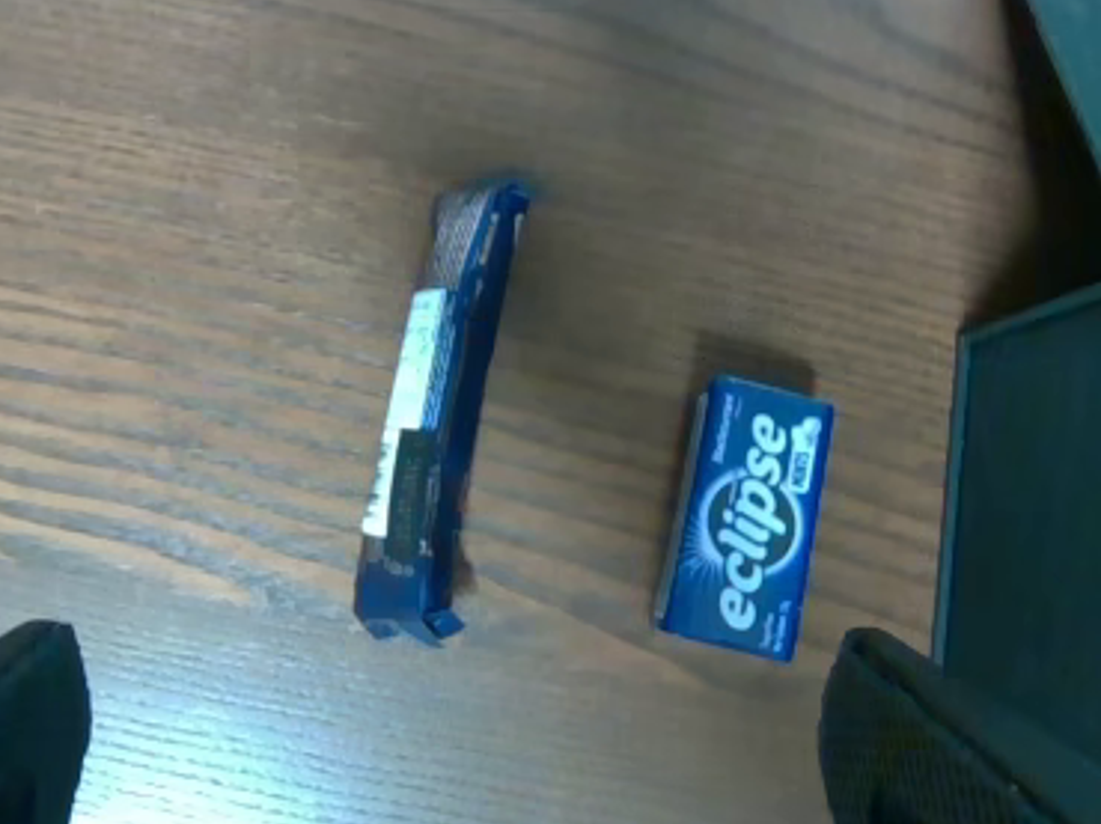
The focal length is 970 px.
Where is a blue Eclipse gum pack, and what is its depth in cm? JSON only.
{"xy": [727, 602], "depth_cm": 27.4}
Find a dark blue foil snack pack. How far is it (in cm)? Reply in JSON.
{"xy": [412, 525], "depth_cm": 26.8}
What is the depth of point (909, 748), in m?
0.077
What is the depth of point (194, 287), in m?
0.305
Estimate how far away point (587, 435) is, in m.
0.304
